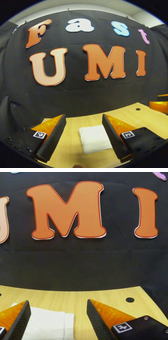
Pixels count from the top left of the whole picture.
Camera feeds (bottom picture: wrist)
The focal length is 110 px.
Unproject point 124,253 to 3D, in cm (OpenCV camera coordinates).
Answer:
(22.2, -1.3, 57.3)

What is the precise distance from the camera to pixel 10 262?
56.0 cm

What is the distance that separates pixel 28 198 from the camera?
415mm

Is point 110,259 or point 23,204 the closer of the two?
point 23,204

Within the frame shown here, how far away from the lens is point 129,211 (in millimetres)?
475

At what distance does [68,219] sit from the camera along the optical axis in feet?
1.54

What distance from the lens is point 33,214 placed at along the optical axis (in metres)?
0.45

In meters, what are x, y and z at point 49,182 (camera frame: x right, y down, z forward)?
(-0.133, -0.393, 0.388)

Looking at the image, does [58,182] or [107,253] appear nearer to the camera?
[58,182]

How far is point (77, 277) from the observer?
62.1 cm

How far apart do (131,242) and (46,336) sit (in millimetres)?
612

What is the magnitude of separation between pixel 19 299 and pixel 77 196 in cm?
70.7

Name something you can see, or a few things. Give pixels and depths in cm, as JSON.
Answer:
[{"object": "tabletop", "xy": [130, 299], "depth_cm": 54.6}, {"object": "wooden table", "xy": [110, 294], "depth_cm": 61.7}]

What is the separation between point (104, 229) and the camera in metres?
0.51

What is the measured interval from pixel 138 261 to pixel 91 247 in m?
0.30

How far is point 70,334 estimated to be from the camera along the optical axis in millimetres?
313

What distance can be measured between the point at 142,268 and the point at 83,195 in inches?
22.11
